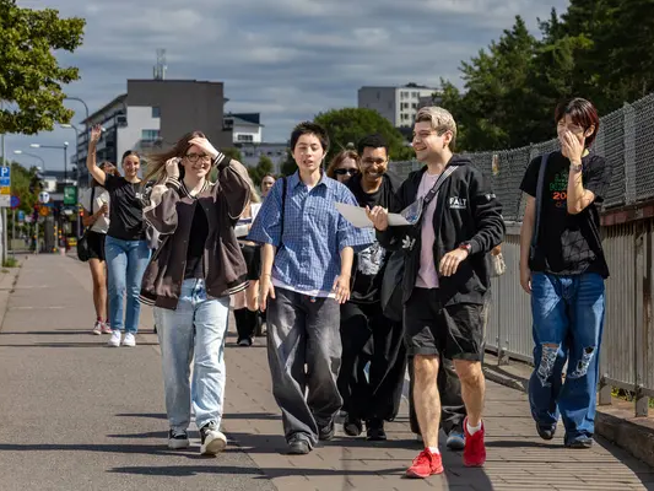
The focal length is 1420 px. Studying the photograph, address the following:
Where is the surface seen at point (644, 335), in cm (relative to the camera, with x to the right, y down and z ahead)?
(191, 54, 851)

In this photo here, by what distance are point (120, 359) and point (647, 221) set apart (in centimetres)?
638

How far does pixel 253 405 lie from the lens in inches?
399

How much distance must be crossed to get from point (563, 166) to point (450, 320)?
1304 millimetres

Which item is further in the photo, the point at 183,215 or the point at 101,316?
the point at 101,316

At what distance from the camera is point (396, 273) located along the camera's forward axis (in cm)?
782

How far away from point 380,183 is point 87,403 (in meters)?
2.87

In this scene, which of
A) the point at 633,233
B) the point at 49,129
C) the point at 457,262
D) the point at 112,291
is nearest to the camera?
the point at 457,262

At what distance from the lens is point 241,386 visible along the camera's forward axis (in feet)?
37.0

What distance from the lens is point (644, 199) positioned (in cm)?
870

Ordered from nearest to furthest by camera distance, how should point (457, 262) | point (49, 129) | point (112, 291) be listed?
point (457, 262)
point (112, 291)
point (49, 129)

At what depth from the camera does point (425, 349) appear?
23.8 ft

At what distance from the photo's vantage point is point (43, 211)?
79.3 metres

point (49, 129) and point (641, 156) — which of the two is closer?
point (641, 156)

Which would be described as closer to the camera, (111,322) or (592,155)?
(592,155)

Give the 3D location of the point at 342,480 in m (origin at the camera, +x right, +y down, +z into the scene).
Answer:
(0.08, 1.18, 7.12)

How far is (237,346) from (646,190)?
6.87 meters

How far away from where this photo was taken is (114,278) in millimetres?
14675

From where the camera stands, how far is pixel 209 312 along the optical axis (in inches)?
320

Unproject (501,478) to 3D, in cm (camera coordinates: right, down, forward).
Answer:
(88, 118, 717)

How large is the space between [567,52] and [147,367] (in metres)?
57.6

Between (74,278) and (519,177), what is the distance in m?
25.9

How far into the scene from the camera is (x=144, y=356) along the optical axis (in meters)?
13.6
